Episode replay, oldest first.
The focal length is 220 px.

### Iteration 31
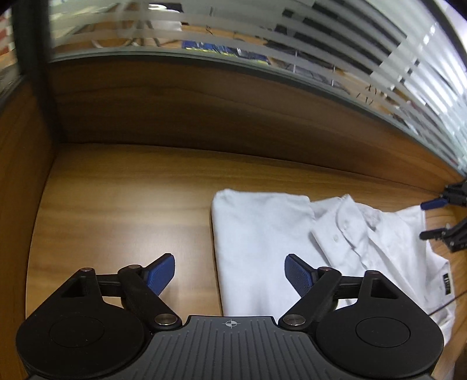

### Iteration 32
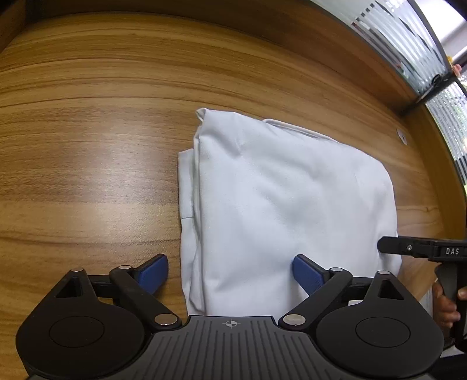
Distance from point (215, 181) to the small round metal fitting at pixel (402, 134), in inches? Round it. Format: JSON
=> {"answer_in": 26}
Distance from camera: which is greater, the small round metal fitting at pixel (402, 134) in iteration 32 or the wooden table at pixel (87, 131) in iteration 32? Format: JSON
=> {"answer": "small round metal fitting"}
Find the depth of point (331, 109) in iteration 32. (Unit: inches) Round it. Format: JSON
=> {"answer_in": 13}
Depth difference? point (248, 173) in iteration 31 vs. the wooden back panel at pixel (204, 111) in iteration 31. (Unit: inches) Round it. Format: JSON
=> {"answer_in": 2}
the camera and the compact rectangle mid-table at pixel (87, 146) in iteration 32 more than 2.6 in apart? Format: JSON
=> {"answer": true}
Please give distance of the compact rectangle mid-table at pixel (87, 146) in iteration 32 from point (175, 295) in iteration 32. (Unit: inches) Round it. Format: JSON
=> {"answer_in": 5}
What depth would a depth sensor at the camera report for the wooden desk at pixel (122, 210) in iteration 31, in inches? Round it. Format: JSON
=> {"answer_in": 9}
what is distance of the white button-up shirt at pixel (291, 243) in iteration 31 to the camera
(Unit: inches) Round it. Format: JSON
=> {"answer_in": 10}
